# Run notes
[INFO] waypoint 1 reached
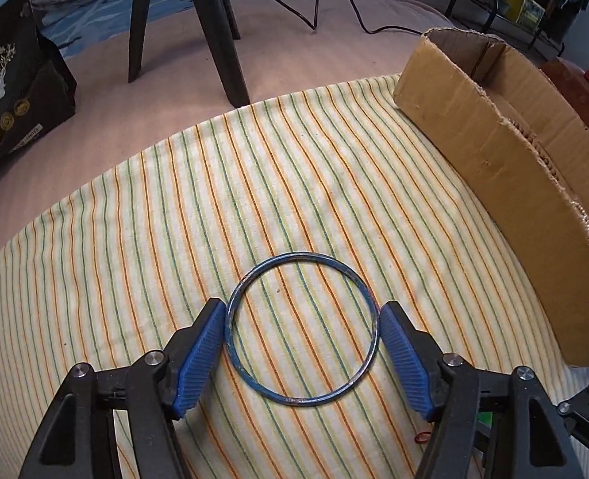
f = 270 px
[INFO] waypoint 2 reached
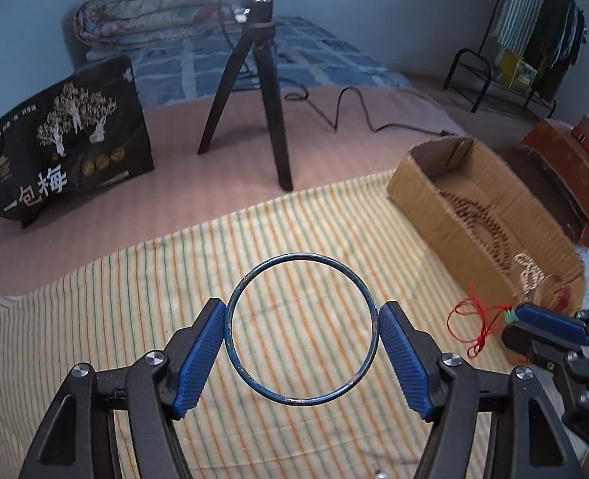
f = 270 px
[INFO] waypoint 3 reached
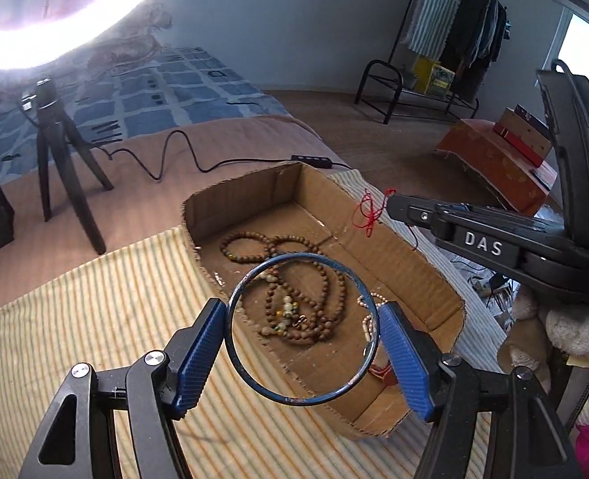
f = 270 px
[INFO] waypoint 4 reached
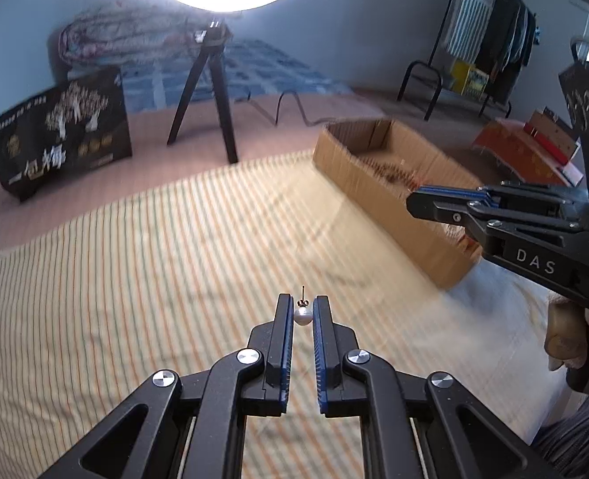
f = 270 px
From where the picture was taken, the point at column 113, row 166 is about 33.2 cm away.
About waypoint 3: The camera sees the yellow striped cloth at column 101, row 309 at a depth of 21.2 cm.
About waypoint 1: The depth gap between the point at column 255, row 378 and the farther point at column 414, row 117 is 5.6 cm.
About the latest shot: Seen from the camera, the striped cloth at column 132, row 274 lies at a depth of 22.9 cm.
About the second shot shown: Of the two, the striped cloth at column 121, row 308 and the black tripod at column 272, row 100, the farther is the black tripod.
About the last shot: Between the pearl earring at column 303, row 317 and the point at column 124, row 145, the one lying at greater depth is the point at column 124, row 145.
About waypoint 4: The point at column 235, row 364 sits 7.2 cm from the camera.
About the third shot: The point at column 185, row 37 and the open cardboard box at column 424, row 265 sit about 157.0 cm from each other.
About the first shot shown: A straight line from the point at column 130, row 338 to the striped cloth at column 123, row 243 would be 5.0 cm long.
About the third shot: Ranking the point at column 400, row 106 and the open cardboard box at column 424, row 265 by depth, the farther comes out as the point at column 400, row 106.
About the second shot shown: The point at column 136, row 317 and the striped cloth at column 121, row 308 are 1.8 cm apart.
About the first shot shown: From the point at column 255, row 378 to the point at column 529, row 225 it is 16.5 cm.
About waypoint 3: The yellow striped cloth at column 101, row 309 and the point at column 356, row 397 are 25.4 cm apart.
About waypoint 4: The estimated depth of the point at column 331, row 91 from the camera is 69.6 cm.
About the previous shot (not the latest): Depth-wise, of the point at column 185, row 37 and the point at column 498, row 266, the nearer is the point at column 498, row 266.
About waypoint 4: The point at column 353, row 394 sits 6.5 cm from the camera.
